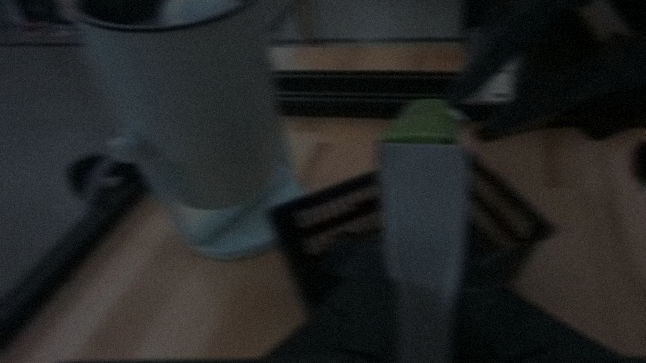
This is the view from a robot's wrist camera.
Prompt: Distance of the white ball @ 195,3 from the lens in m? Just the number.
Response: 0.270

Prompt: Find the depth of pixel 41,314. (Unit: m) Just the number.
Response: 0.353

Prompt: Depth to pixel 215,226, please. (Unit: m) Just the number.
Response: 0.362

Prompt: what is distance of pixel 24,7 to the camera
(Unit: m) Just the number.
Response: 3.318

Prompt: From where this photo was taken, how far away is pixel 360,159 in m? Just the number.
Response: 0.433

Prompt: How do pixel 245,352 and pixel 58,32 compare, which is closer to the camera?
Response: pixel 245,352

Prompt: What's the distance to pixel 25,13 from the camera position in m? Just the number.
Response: 3.340

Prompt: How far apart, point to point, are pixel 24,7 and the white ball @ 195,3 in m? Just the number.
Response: 3.773

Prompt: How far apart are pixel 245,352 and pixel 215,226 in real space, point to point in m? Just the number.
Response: 0.104

